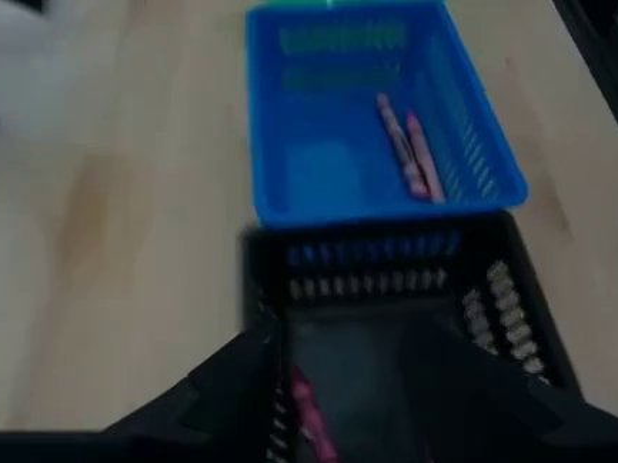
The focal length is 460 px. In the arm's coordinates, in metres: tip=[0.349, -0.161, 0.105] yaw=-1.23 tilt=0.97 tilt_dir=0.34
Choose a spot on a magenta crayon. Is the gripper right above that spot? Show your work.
Magenta crayon: at (311, 420)
Spot straight below the gripper: (332, 446)
Gap right in the picture ~ -0.008 m
Gap up in the picture ~ 0.010 m
Picture right, in the arm's axes = (cos(yaw), sin(yaw)) = (cos(-1.23), sin(-1.23)) = (0.334, -0.942)
Picture up, in the arm's axes = (-sin(yaw), cos(yaw)) = (0.942, 0.334)
Move = gap right * picture right + gap up * picture up = -0.008 * (0.334, -0.942) + 0.010 * (0.942, 0.334) = (0.007, 0.011) m
Goal = tip + move = (0.349, -0.161) + (0.007, 0.011) = (0.356, -0.150) m
Length of the move = sqrt(0.007**2 + 0.011**2) = 0.013 m
Lined up (within 0.02 m)? 0.013 < 0.02, so yes
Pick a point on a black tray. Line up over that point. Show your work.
Black tray: at (504, 315)
Spot straight below the gripper: (332, 446)
Gap right in the picture ~ 0.068 m
Gap up in the picture ~ 0.043 m
Picture right, in the arm's axes = (cos(yaw), sin(yaw)) = (cos(-1.23), sin(-1.23)) = (0.334, -0.942)
Picture up, in the arm's axes = (-sin(yaw), cos(yaw)) = (0.942, 0.334)
Move = gap right * picture right + gap up * picture up = 0.068 * (0.334, -0.942) + 0.043 * (0.942, 0.334) = (0.063, -0.050) m
Goal = tip + move = (0.349, -0.161) + (0.063, -0.050) = (0.412, -0.211) m
Length of the move = sqrt(0.063**2 + (-0.050)**2) = 0.080 m
Lined up to begin with (within 0.02 m)? 0.080 >= 0.02, so no
